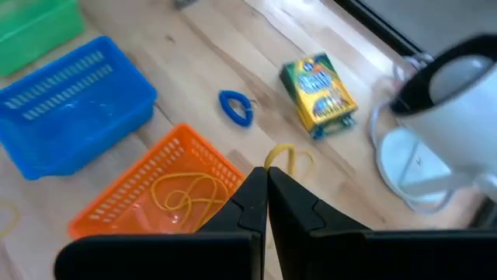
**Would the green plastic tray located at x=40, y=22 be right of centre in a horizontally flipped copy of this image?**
yes

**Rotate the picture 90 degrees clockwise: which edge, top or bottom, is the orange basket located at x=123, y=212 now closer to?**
top

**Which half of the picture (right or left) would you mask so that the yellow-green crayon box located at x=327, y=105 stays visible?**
left

